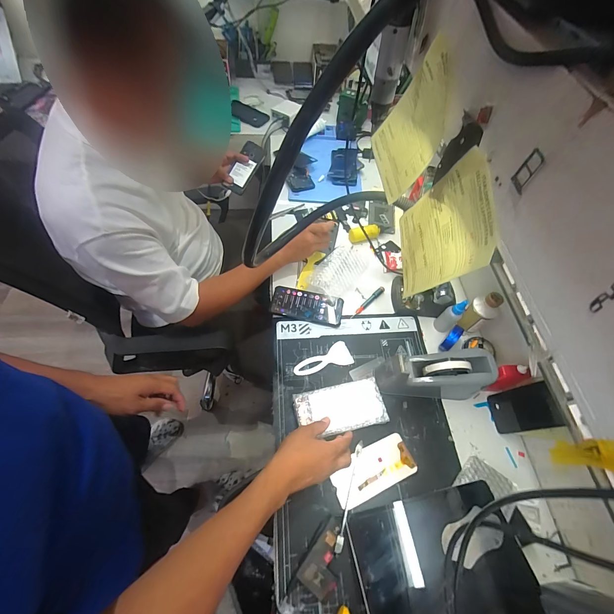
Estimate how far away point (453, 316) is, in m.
0.63
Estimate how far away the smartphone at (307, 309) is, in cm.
68.8
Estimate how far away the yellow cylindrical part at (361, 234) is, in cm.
79.1
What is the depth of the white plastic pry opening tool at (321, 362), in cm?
62.2
